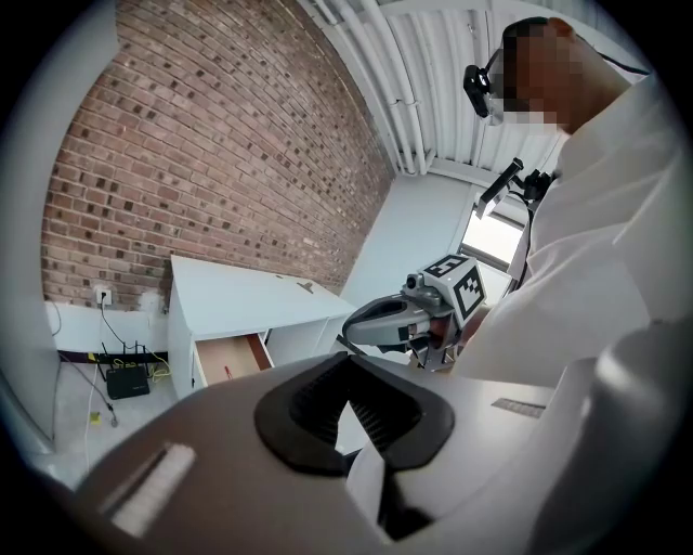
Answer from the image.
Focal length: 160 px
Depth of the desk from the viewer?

626 mm.

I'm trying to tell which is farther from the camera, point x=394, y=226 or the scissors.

This photo doesn't show any scissors.

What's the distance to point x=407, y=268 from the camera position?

2042 mm.

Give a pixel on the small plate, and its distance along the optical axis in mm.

I can't see the small plate here.

